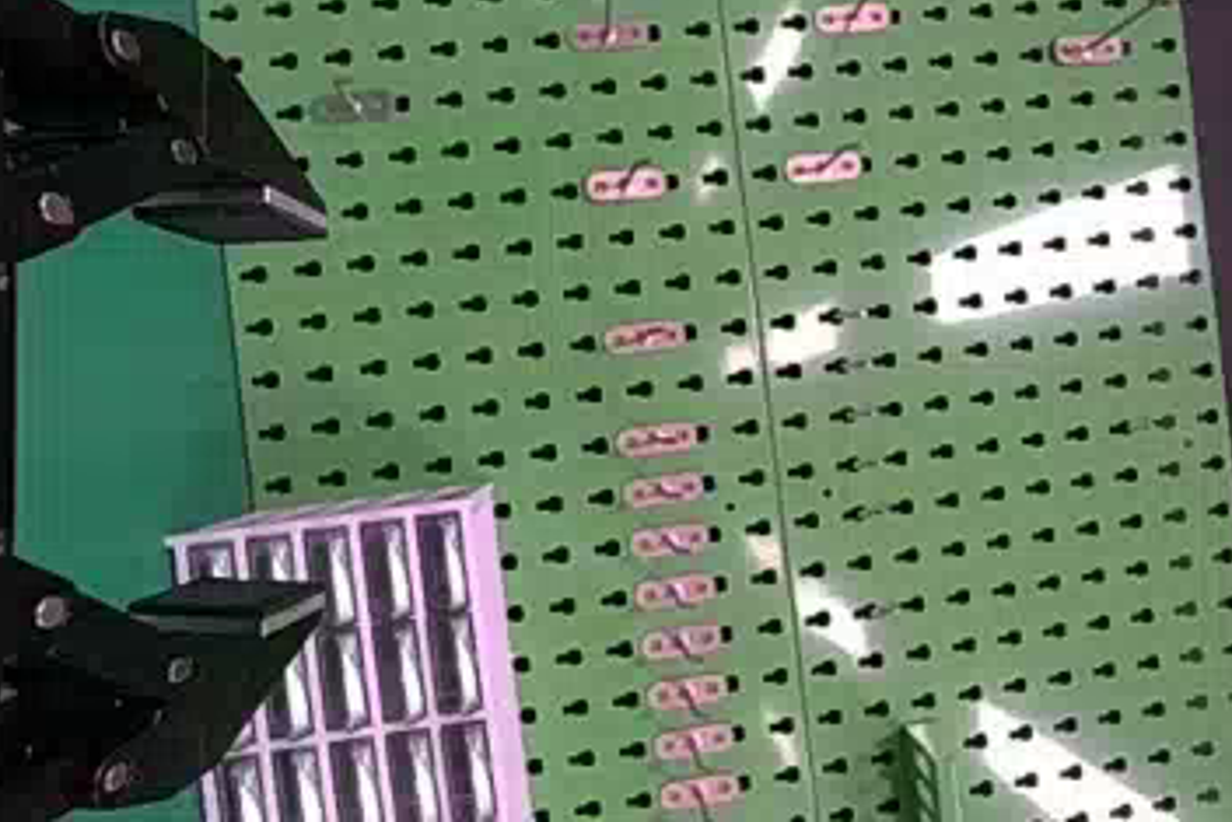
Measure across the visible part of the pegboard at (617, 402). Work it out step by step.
True span ≈ 99.1 cm
Edge pixels: (246, 402), (1223, 402)
Span in the image = 1223 - 246 = 977 px
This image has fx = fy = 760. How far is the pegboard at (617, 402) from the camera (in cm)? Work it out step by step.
Distance from the camera = focal length × true span / span in the image = 760 × 99.1 / 977 = 77.1 cm
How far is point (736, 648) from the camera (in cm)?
74.3
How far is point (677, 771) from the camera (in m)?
0.735
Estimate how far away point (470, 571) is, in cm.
57.1
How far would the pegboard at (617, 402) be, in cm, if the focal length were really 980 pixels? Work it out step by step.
Distance from the camera = focal length × true span / span in the image = 980 × 99.1 / 977 = 99.4 cm
